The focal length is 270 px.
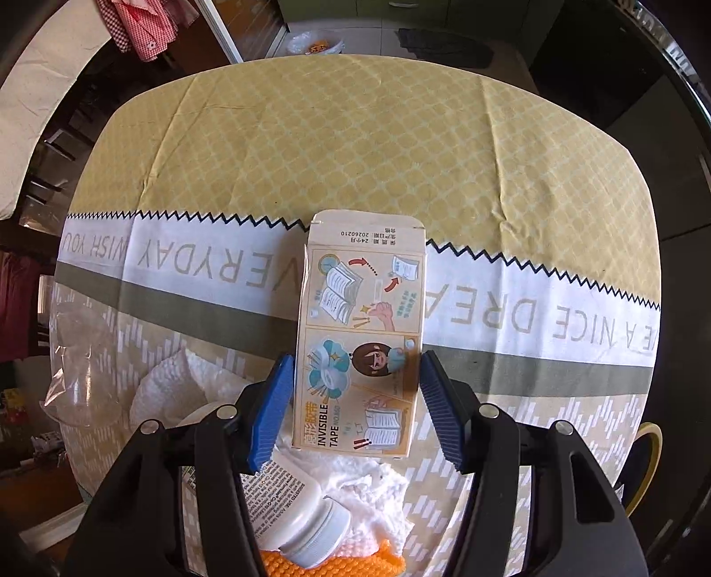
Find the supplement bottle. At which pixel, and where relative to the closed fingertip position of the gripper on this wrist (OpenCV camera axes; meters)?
[297,515], offset (-0.022, 0.048, -0.052)

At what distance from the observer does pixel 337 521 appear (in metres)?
0.08

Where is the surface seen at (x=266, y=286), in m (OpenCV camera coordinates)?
(-0.046, -0.003, 0.140)

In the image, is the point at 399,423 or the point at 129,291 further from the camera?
the point at 129,291

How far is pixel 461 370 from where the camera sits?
0.423ft

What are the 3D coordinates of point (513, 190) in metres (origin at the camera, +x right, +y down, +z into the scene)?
(0.095, -0.061, 0.134)

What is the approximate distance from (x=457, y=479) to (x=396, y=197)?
6.47 inches

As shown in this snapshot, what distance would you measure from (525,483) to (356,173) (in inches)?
8.68

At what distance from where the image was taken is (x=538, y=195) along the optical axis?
13.2 centimetres

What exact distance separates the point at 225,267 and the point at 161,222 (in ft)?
0.22

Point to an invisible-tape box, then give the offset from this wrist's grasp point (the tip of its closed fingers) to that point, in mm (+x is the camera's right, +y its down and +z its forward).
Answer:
(360, 337), offset (2, -17, -10)

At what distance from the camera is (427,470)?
0.13m

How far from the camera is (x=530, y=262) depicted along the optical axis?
0.13 metres

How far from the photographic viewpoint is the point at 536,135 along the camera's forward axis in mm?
135

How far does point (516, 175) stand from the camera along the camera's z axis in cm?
13.4

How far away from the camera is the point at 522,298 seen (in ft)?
0.42

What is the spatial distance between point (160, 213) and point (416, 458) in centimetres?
22.3

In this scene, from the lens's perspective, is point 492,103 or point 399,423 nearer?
point 399,423

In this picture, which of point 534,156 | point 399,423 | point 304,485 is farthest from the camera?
point 534,156
